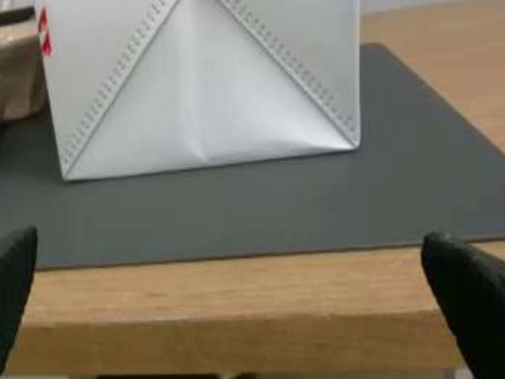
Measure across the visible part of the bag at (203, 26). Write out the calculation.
True size ≈ 19.3 cm
Edge pixels: (39, 26), (358, 26)
Size in pixels = 358 − 39 = 319 px
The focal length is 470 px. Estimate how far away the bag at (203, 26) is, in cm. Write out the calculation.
Depth = focal length × true size / size in pixels = 470 × 19.3 / 319 = 28.4 cm
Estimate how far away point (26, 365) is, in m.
0.203
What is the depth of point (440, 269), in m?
0.110
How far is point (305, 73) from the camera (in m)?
0.280
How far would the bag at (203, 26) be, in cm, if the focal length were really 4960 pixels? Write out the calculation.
Depth = focal length × true size / size in pixels = 4960 × 19.3 / 319 = 300.1 cm
